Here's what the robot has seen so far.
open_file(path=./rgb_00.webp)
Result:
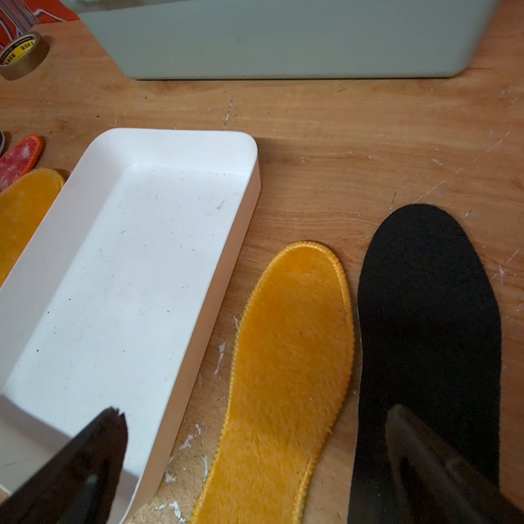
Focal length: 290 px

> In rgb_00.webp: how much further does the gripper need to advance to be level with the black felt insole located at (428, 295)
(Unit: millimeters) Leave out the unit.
100
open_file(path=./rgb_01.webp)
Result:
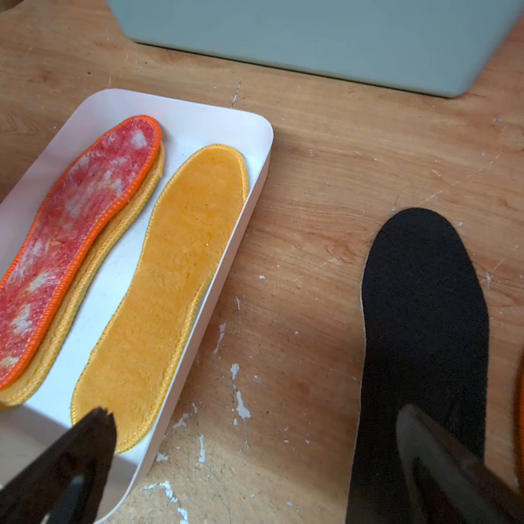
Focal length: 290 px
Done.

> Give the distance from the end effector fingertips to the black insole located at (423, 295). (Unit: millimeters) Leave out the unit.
165
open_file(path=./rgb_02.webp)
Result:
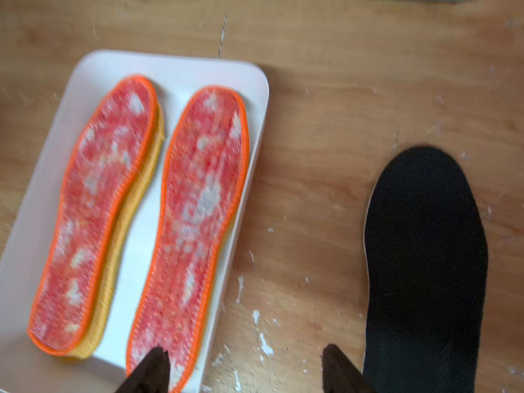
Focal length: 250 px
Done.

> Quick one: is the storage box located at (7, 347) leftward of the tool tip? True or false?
true
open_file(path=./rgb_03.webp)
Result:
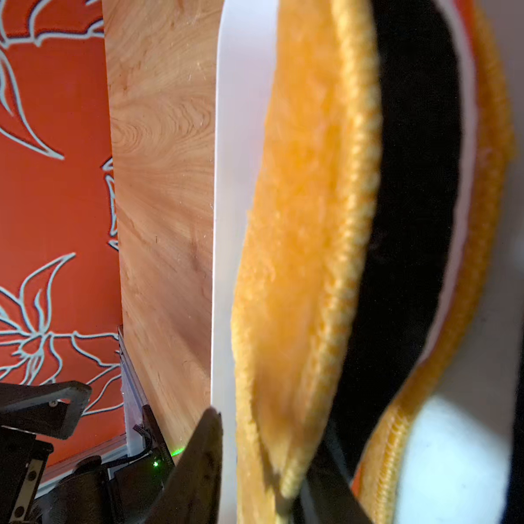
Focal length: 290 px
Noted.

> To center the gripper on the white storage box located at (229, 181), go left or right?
left
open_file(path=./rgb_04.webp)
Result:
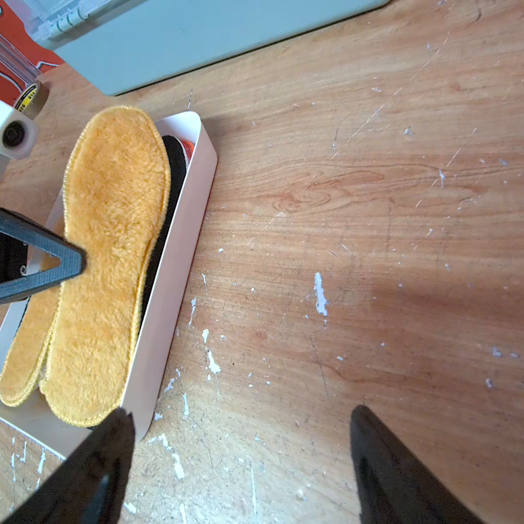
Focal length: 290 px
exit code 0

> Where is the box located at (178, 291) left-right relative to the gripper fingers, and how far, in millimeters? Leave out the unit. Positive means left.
51
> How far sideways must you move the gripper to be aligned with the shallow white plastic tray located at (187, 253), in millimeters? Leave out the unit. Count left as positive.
46
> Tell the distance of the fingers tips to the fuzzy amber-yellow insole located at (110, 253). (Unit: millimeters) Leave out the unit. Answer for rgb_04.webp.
172
